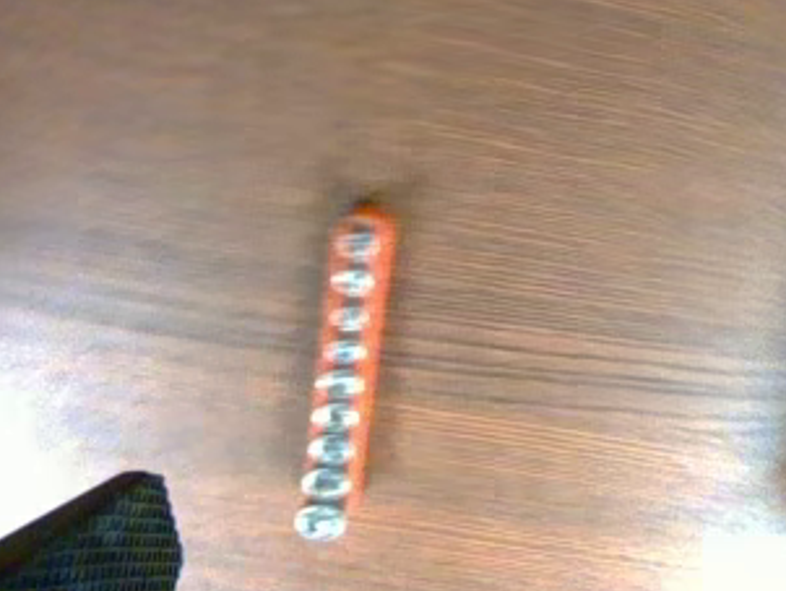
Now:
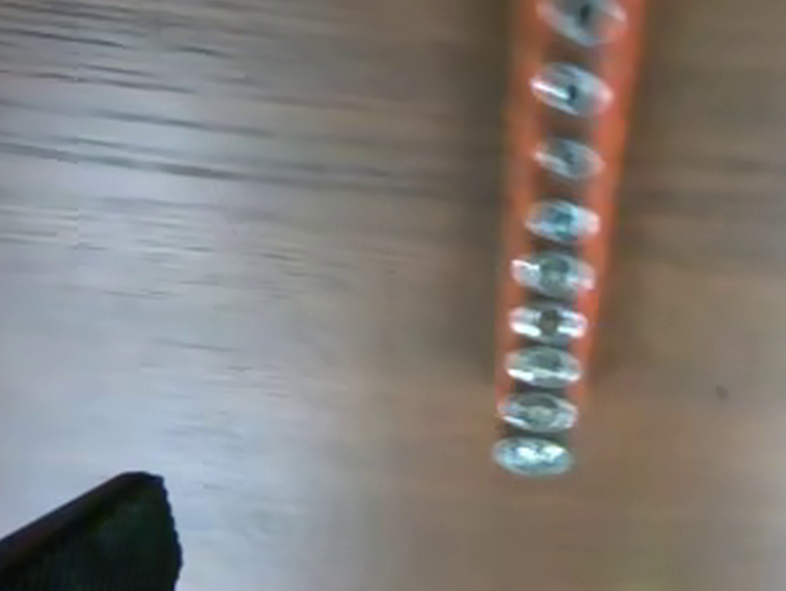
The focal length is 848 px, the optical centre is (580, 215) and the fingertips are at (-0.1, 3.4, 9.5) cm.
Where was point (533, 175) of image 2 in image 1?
[329, 327]
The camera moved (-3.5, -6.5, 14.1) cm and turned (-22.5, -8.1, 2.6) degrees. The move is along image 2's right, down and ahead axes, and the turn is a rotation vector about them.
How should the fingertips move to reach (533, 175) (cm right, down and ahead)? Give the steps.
Match in image 1: (329, 327)
Lens distortion: small
Corrected for the turn = (329, 327) rotated by (22.5, 8.1, -2.6) degrees = (450, -2)
Disparity in y = -2 - 175 = -177 px
Pixels from centre = -2 - 215 = -217 px
Depth = (focal length * move down - pixels from centre * move ahead) / disparity = (848 * (-6.5) - (-217) * 14.1) / (-177) = (-5512 - (-3059.7)) / (-177) = -2452.3 / (-177) = 13.9 cm
Right of the camera = (x - centre x) * depth / focal length = (533 - 580) * 13.9 / 848 = -0.8 cm
Down from the camera = (y - centre y) * depth / focal length = (175 - 215) * 13.9 / 848 = -0.7 cm
From the fingertips = (right, down, depth) - fingertips = (-0.8, -0.7, 13.9) - (-0.1, 3.4, 9.5) = (-0.7, -4.1, 4.4) cm
Between the fingers? no
